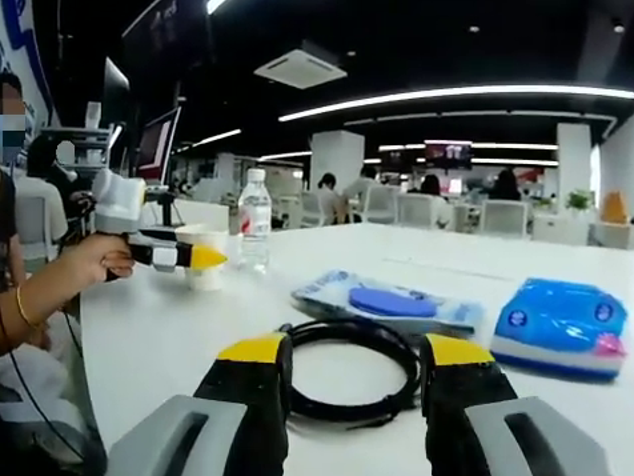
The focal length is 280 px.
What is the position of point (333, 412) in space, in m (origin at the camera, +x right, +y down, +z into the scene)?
(0.007, 0.109, 0.152)

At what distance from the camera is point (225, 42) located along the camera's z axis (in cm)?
294.7

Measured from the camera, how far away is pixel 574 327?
0.502ft

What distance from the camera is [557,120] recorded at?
11.683 ft

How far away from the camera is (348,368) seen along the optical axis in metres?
0.219

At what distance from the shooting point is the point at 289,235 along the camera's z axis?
2.949 feet

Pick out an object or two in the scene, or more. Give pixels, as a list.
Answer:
- cable (349, 371)

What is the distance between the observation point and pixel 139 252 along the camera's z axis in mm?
308

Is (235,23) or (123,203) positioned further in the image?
(235,23)

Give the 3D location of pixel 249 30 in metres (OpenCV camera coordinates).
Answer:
(-0.914, -2.469, 2.691)

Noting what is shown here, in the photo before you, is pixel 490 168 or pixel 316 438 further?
pixel 490 168

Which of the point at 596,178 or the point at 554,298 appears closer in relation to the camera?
the point at 554,298

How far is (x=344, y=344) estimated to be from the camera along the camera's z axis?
0.258 metres

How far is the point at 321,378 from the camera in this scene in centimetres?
20.6

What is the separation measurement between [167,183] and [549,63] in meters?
4.183

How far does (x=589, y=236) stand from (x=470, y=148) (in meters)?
1.967

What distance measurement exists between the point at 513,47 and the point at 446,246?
3266 millimetres

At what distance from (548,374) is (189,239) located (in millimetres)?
430
